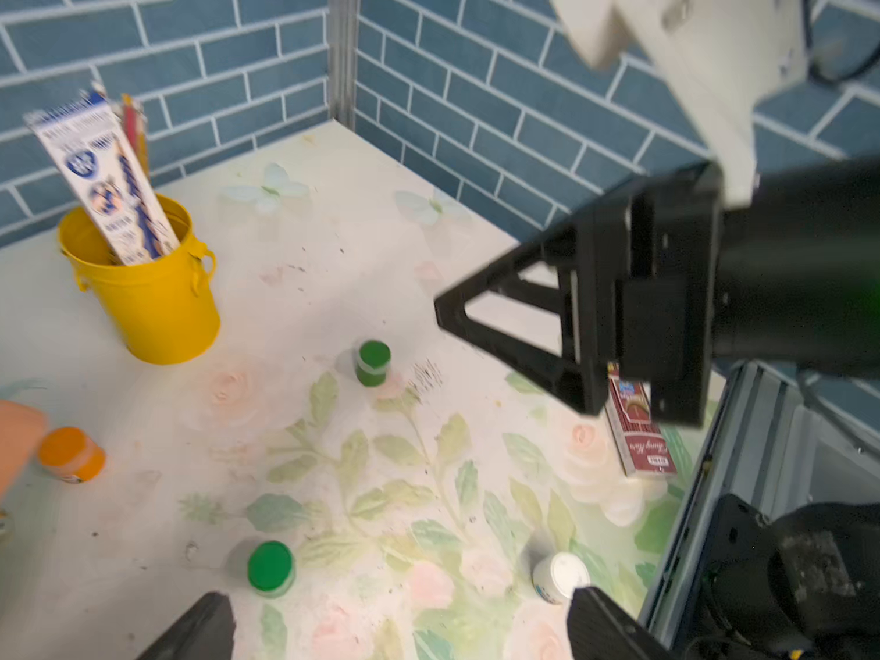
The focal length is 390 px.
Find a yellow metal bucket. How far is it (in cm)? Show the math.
Pixel: (156, 299)
Edges: (101, 304), (201, 241)
Size in the image = √((201 - 101)² + (304 - 241)²) = 118 px
Real size ≈ 9.5 cm
Distance = focal length · real size / size in the image = 390 · 9.5 / 118 = 31.4 cm
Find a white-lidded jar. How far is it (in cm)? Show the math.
Pixel: (559, 575)
Edges: (539, 595), (581, 560)
Size in the image = √((581 - 539)² + (595 - 560)²) = 55 px
Real size ≈ 4.4 cm
Distance = focal length · real size / size in the image = 390 · 4.4 / 55 = 31.2 cm
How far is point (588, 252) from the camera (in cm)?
11.8
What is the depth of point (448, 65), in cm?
57.6
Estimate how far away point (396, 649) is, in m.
0.297
